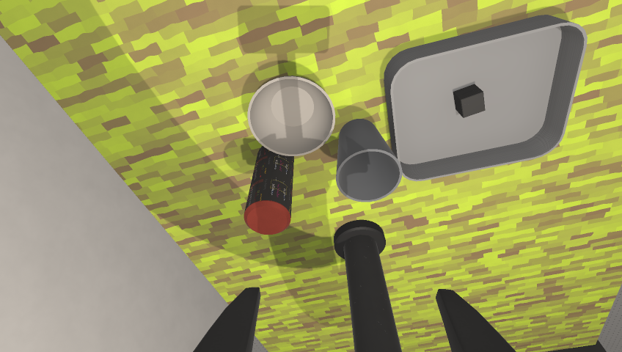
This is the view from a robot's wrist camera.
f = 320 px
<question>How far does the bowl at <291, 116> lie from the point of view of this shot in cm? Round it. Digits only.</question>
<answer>43</answer>
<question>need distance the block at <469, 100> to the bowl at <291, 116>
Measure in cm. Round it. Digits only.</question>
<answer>22</answer>
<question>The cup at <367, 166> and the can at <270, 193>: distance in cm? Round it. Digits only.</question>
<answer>15</answer>
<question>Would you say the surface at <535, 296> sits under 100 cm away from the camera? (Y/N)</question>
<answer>Y</answer>
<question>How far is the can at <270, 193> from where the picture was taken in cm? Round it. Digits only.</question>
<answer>36</answer>
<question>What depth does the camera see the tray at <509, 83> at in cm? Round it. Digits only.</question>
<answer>40</answer>
